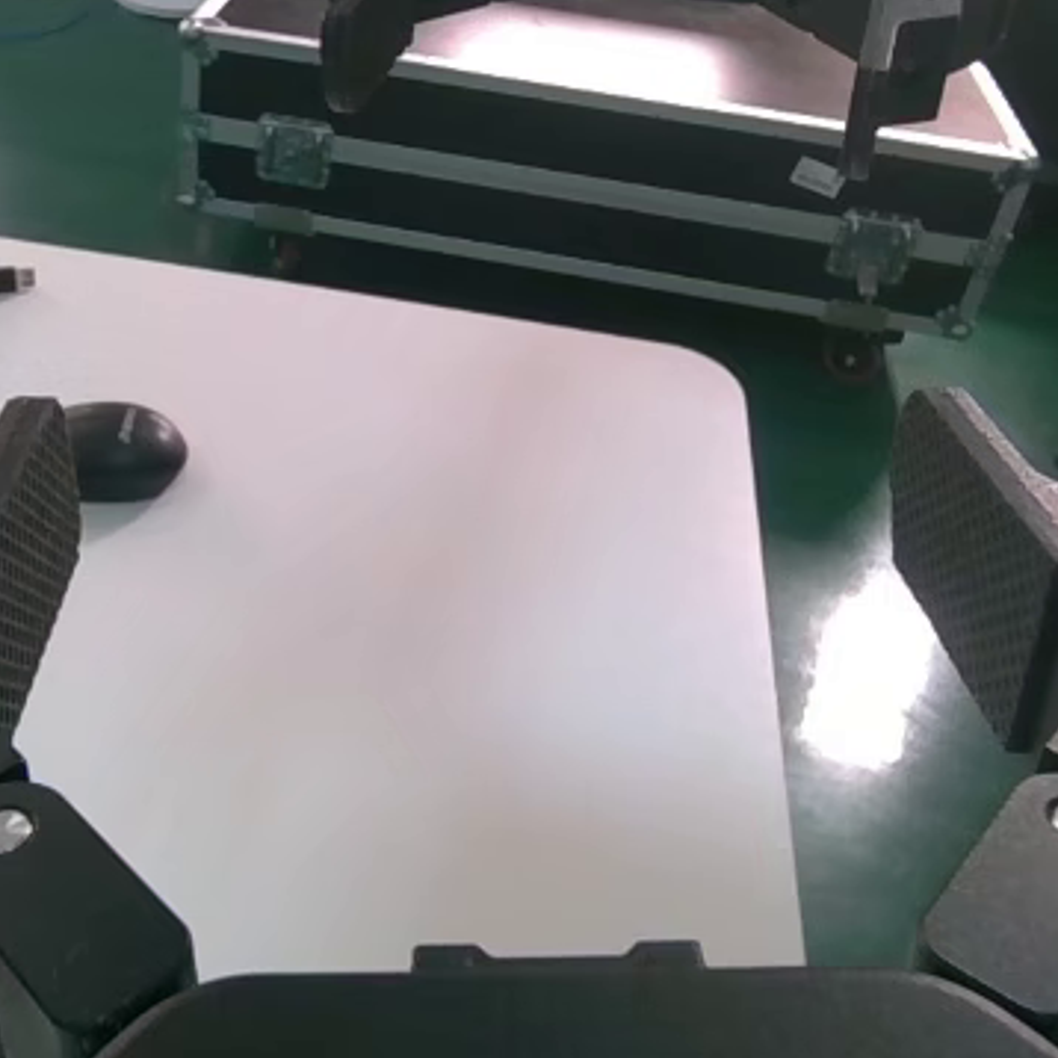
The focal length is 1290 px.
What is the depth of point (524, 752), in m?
0.515
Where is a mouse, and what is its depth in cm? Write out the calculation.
Position in the image: (122, 450)
Edges: (125, 403), (125, 500)
Apparent size = 500 - 403 = 97 px
Actual size ≈ 4.7 cm
Distance from the camera = focal length × actual size / apparent size = 1290 × 4.7 / 97 = 62.5 cm
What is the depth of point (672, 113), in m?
1.791
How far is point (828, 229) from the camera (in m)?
1.851
